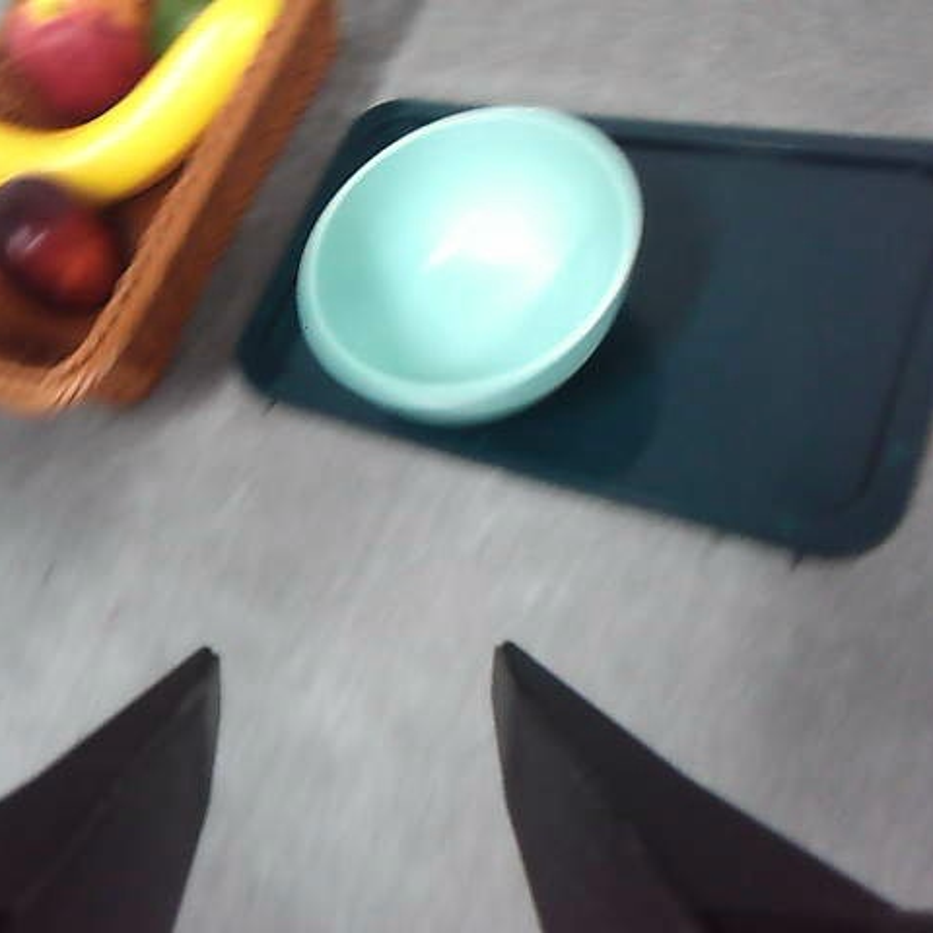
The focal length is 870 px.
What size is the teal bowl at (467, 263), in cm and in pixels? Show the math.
Actual span ≈ 12.5 cm
Edge pixels: (350, 387), (603, 135)
Span in pixels = √((603 − 350)² + (387 − 135)²) = 357 px
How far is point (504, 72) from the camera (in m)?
0.420
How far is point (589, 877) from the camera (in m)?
0.085
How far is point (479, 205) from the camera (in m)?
0.356
